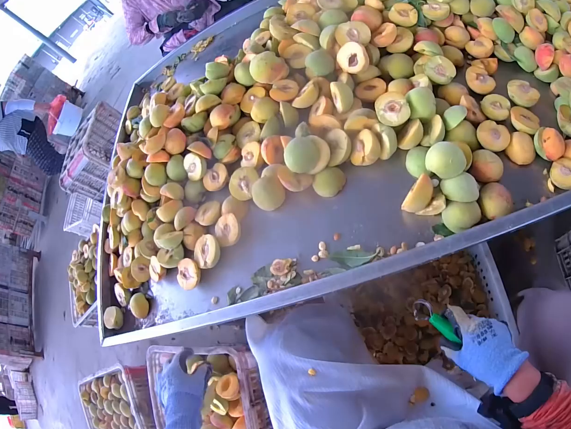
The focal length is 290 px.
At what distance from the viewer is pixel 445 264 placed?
575mm

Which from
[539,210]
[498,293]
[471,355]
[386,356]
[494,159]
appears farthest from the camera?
[386,356]

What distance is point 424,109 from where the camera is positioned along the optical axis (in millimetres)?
417

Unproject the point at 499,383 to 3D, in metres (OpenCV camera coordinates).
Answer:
(0.235, 0.186, 0.209)

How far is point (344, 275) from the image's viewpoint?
1.289ft

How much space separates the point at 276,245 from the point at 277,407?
0.286 metres

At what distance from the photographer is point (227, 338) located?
3.146 ft

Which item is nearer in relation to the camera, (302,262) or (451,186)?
(451,186)

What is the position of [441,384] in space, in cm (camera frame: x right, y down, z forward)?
(24.7, 27.3, 35.1)

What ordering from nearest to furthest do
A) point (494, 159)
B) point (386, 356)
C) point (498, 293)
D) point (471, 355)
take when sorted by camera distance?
point (471, 355), point (494, 159), point (498, 293), point (386, 356)

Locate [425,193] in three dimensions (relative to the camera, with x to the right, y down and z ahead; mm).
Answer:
(198, -34, 374)

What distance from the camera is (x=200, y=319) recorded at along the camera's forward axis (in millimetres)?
493

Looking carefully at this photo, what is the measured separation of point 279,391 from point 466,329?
11.74 inches

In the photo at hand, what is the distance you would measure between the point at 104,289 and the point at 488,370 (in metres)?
0.899

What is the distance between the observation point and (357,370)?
38.0cm

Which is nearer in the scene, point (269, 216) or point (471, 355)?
point (471, 355)

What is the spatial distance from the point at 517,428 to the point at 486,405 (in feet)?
0.226

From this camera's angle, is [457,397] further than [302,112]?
No

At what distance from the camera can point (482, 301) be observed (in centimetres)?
50.6

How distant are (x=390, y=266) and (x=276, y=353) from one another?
0.222 metres

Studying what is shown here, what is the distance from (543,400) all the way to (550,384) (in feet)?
0.068

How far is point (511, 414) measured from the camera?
0.637 ft

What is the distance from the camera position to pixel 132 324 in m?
0.646
